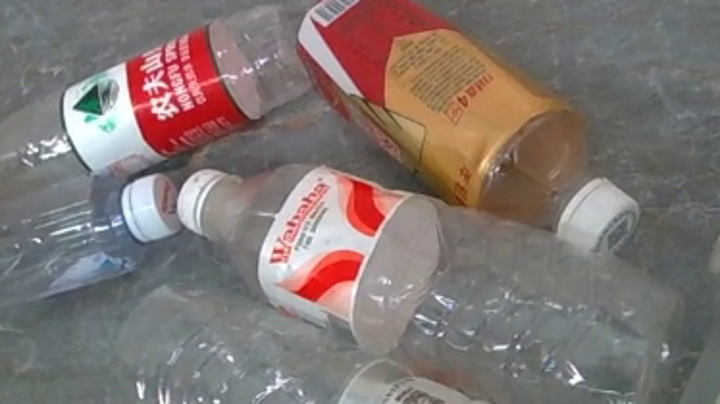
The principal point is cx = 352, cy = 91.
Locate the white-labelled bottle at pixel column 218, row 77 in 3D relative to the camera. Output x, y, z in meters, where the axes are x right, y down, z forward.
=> (-0.069, -0.007, 0.389)
